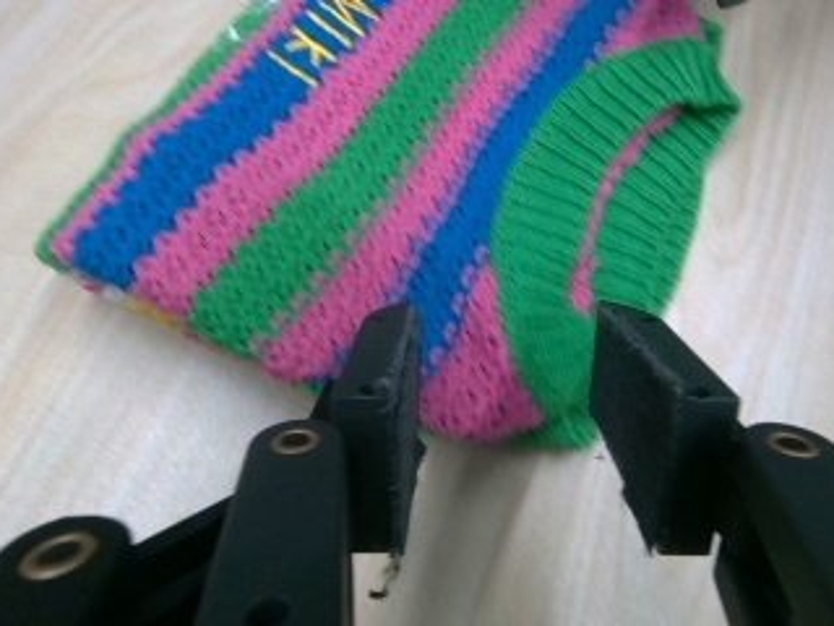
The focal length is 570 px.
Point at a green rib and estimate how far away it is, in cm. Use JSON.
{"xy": [254, 290], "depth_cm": 12.0}
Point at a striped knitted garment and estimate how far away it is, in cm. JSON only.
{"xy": [436, 152], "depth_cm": 14.0}
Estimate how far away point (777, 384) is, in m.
0.14
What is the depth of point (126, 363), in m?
0.13
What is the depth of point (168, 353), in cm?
13.4
